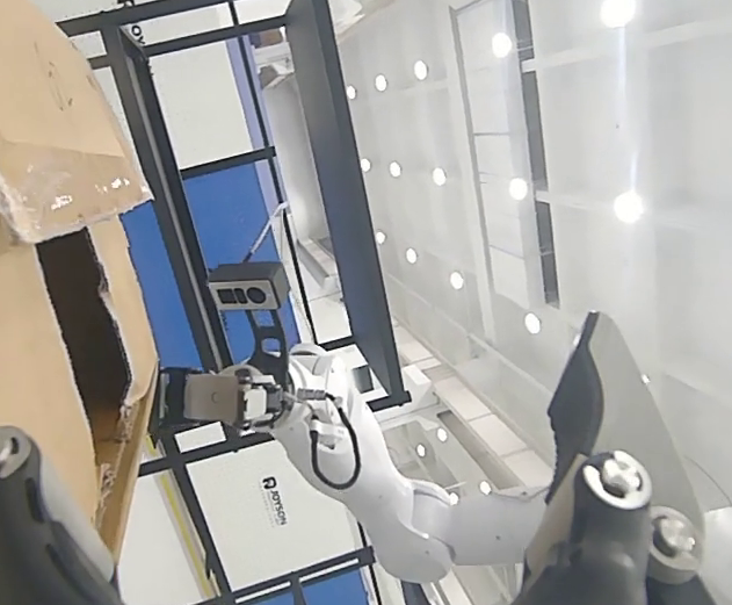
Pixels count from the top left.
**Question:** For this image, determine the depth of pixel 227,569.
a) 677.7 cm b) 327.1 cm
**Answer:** b)

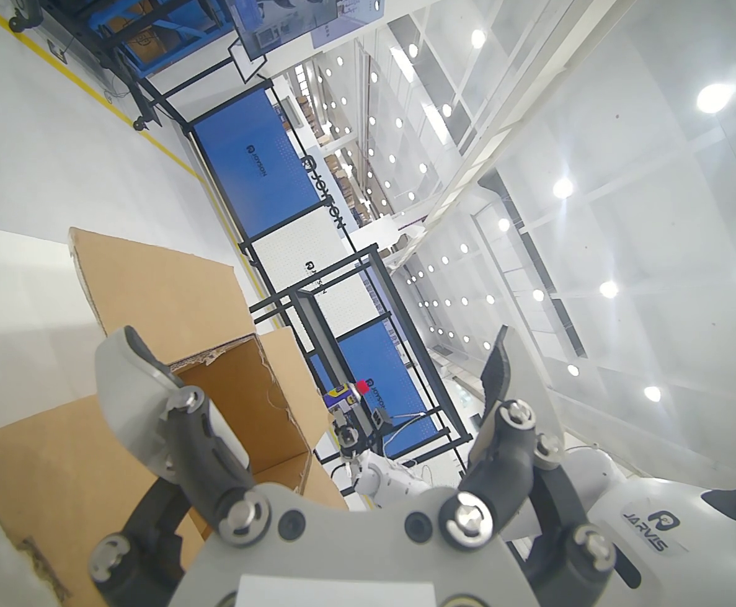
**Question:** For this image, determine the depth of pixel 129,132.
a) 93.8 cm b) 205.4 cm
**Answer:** b)

